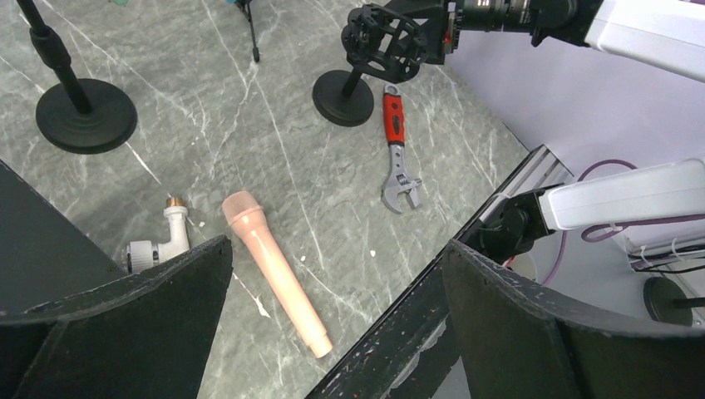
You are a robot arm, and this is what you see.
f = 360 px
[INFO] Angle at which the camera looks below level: 61°
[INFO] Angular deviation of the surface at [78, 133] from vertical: 82°
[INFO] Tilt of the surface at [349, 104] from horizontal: 5°
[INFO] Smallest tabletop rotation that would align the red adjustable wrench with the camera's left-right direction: 85°
